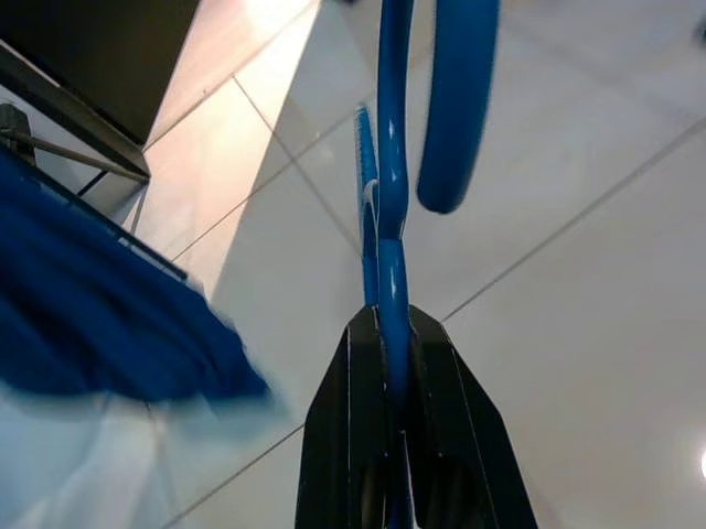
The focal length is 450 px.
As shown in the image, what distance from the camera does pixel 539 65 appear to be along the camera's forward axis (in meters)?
0.850

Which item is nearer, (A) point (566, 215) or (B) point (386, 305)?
(B) point (386, 305)

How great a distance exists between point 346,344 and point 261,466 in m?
0.752

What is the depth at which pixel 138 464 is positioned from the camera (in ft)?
2.680

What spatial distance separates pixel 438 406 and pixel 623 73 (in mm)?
934

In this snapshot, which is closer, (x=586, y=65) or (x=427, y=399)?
(x=427, y=399)

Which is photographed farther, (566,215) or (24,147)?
(24,147)

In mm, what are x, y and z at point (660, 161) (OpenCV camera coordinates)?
(498, -158, 722)

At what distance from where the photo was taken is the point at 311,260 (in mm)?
870

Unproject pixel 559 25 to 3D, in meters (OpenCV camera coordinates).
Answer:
(0.401, -0.453, 0.864)

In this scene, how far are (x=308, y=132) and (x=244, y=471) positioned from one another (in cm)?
70.6

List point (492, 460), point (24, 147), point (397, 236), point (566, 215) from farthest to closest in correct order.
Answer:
point (24, 147) → point (566, 215) → point (397, 236) → point (492, 460)

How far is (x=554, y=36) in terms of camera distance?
2.821ft

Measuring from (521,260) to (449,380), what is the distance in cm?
69.9

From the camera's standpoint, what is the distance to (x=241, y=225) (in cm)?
98.6

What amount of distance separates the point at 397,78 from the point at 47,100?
1237mm

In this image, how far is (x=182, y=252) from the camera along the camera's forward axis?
1.011 metres

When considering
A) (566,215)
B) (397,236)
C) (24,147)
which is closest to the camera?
(397,236)

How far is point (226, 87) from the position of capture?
122.7 cm

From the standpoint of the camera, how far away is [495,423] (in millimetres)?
72

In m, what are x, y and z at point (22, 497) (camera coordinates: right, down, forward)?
(-0.654, 0.472, 0.885)

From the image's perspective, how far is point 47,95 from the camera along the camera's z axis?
106.1 cm
